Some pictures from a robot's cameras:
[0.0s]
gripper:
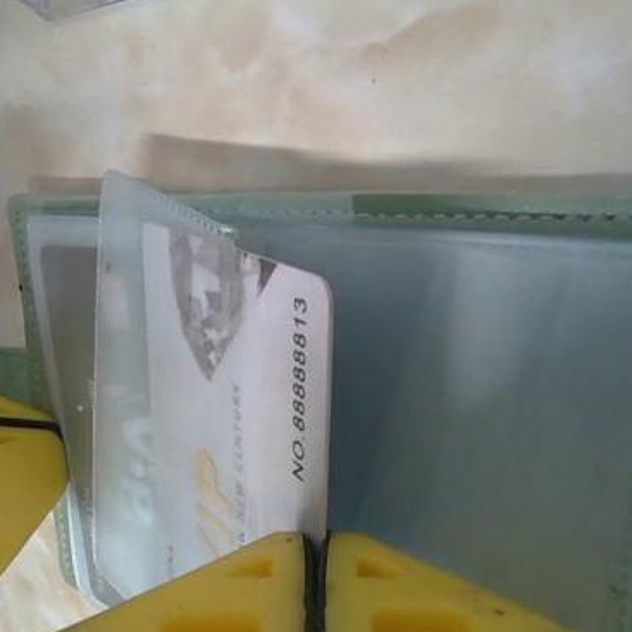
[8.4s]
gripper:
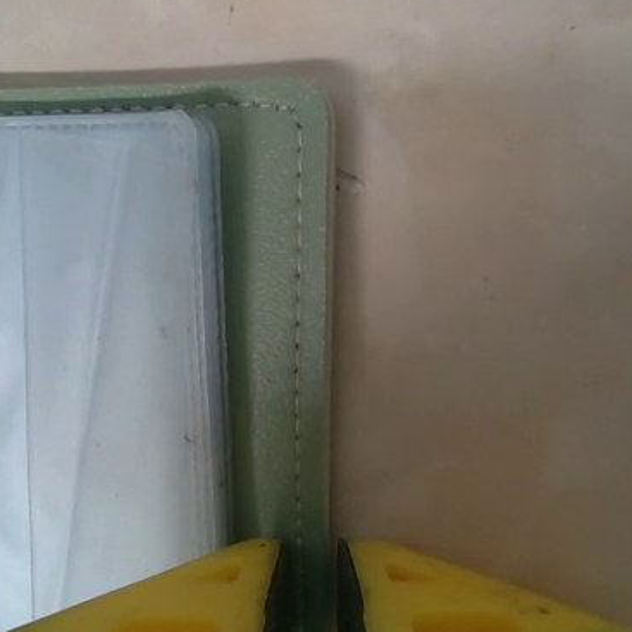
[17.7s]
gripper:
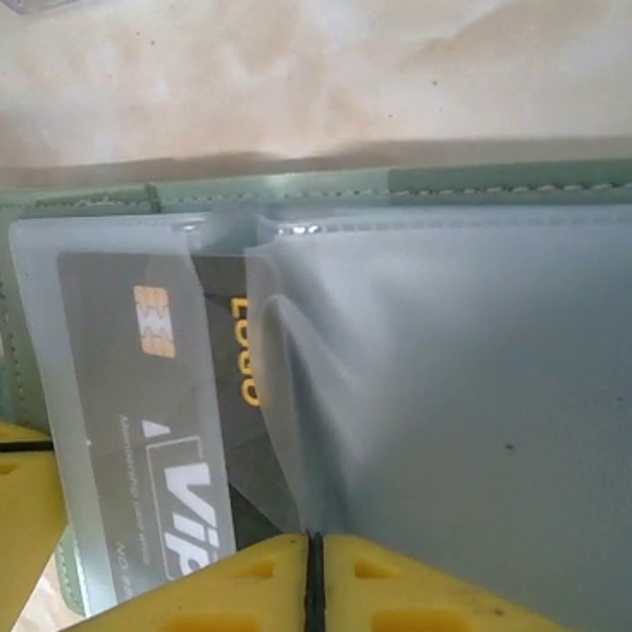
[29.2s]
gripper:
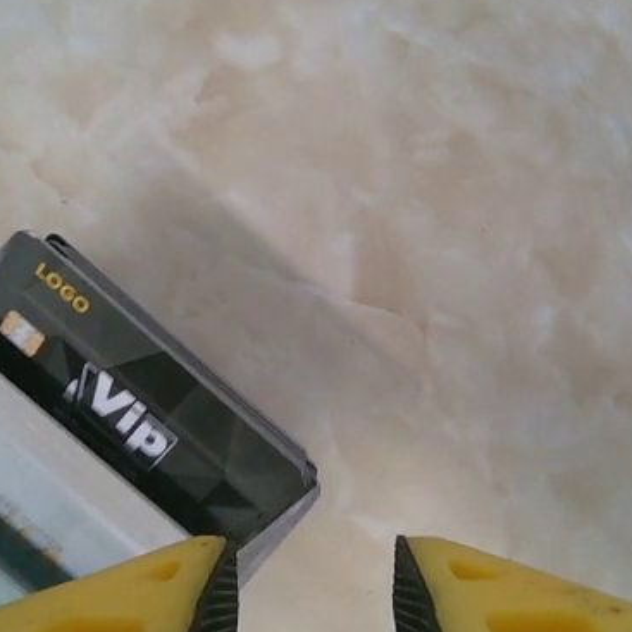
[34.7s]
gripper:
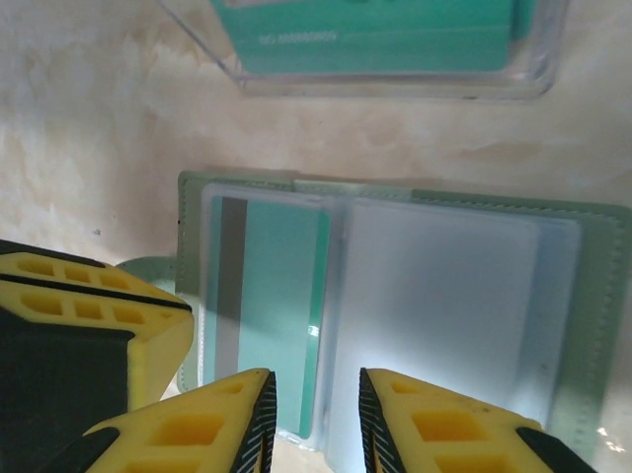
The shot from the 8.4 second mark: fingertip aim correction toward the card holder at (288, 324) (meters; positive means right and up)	[+0.00, +0.03]
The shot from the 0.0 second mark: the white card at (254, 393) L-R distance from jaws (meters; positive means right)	-0.01
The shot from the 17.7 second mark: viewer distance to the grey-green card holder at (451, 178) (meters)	0.08
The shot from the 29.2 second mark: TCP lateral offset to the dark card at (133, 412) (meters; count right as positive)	-0.05
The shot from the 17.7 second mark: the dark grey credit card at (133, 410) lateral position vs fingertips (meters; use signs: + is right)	-0.03
